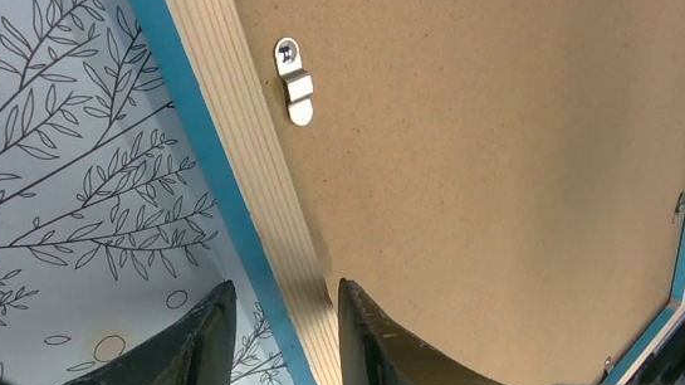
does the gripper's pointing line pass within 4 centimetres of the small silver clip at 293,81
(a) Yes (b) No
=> b
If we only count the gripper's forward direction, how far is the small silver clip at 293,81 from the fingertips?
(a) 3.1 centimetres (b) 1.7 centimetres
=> a
